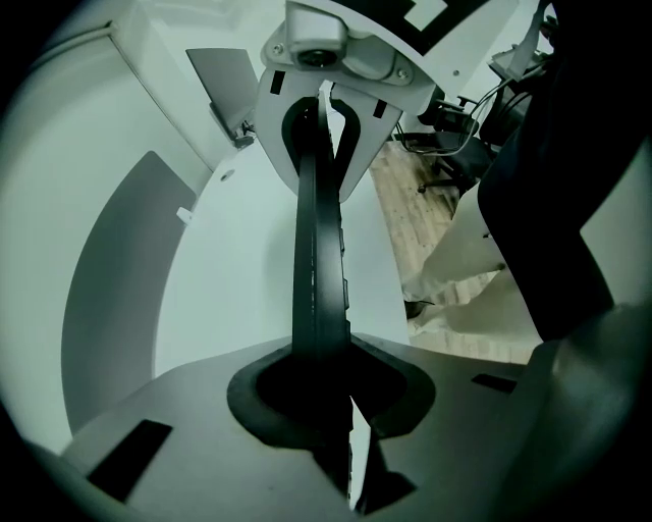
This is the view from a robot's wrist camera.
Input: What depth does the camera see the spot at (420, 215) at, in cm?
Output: 110.0 centimetres
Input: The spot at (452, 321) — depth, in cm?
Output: 47.2 centimetres
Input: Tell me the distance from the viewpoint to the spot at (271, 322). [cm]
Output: 23.8 centimetres
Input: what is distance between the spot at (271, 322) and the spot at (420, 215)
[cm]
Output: 128.5 centimetres
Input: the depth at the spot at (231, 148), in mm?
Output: 633 millimetres
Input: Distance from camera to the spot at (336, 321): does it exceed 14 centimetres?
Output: No
